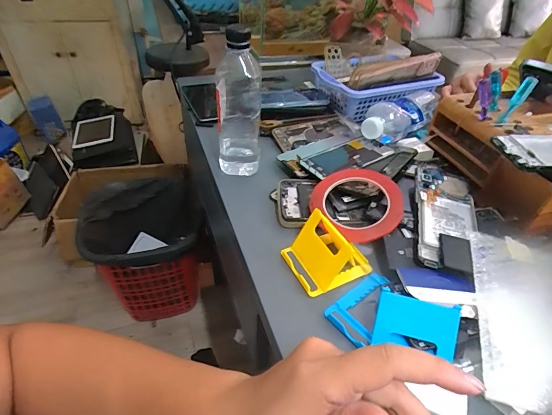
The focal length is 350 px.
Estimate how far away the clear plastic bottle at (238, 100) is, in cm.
46.7
